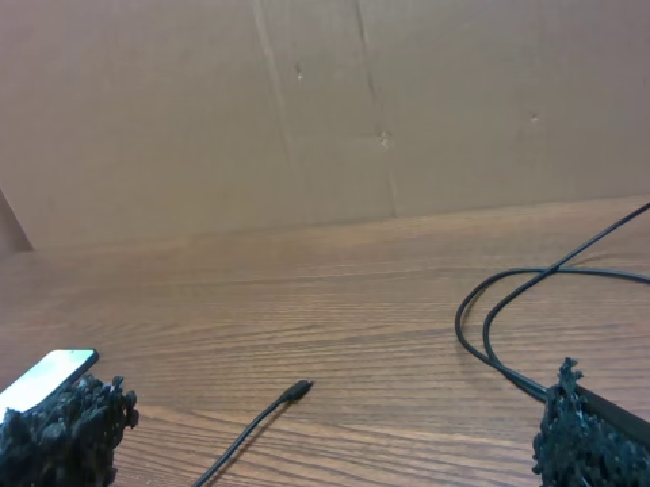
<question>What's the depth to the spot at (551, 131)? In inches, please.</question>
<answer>20.9</answer>
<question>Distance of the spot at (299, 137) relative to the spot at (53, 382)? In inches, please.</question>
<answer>16.9</answer>
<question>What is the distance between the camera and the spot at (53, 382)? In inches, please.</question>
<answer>18.2</answer>
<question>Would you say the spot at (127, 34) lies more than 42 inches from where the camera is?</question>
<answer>No</answer>
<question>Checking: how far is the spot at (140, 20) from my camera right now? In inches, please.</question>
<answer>25.4</answer>
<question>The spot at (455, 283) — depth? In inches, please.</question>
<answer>18.0</answer>
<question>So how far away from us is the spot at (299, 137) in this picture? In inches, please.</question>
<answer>25.4</answer>
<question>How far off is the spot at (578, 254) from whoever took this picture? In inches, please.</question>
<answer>17.6</answer>
